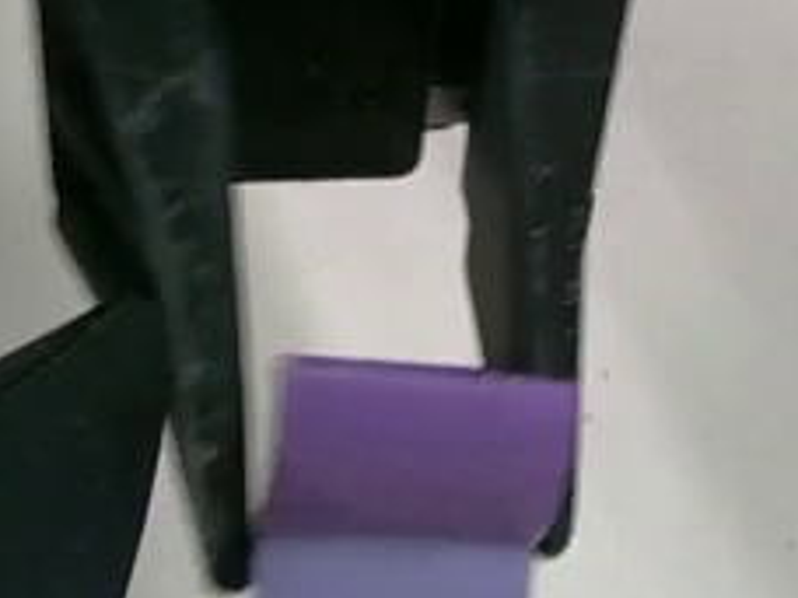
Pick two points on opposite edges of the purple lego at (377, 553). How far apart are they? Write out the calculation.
Physical size ≈ 3.1 cm
Edge pixels: (261, 538), (531, 574)
Apparent size = sqrt((531 - 261)^2 + (574 - 538)^2) = 272 px
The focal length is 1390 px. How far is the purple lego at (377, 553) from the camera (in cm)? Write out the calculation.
Depth = focal length * physical size / apparent size = 1390 * 3.1 / 272 = 15.8 cm
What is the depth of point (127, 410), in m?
0.136
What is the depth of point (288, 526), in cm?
15.5
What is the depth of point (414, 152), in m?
0.236
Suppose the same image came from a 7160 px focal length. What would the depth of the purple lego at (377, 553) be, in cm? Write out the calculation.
Depth = focal length * physical size / apparent size = 7160 * 3.1 / 272 = 81.6 cm
